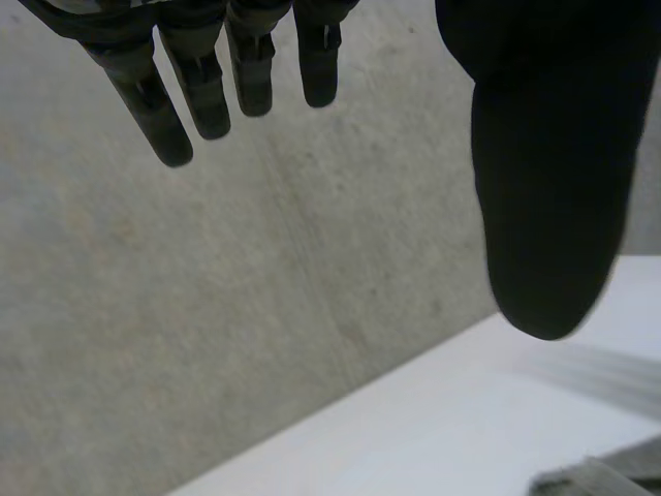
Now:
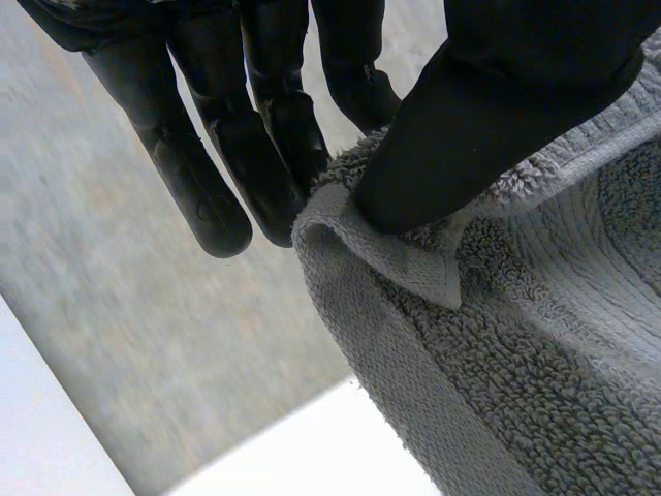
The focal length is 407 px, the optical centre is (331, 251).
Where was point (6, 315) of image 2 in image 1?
out of view
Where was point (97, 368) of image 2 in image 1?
out of view
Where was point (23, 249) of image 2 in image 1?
out of view
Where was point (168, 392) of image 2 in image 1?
[59, 460]
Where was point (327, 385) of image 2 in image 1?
[221, 459]
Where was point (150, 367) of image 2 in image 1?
[44, 434]
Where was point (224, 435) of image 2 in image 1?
out of view
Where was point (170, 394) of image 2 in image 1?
[61, 462]
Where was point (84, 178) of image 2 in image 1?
[9, 243]
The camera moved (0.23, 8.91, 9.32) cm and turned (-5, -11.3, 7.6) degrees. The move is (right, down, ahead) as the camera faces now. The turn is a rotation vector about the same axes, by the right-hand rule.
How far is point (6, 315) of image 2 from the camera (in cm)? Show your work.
In image 1: out of view, so can't triangulate
Depth ≈ 53.0 cm
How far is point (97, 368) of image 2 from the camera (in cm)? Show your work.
In image 1: out of view, so can't triangulate
Depth ≈ 56.9 cm
